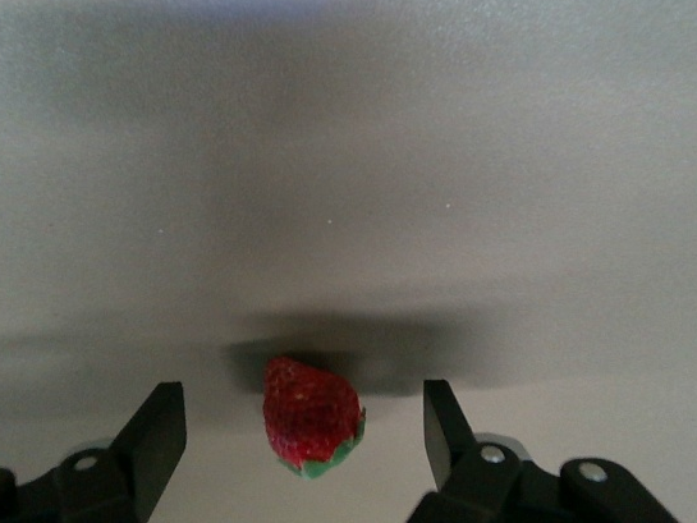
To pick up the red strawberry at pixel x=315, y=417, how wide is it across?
1.2 in
